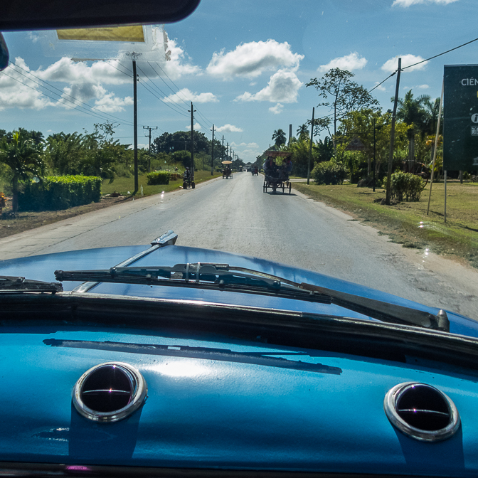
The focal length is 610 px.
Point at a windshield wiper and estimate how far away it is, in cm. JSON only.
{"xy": [255, 286], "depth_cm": 68.2}
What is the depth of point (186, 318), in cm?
56.1
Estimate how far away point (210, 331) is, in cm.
56.2
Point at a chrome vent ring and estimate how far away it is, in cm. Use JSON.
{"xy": [422, 412], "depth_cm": 44.8}
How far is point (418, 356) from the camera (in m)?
0.541
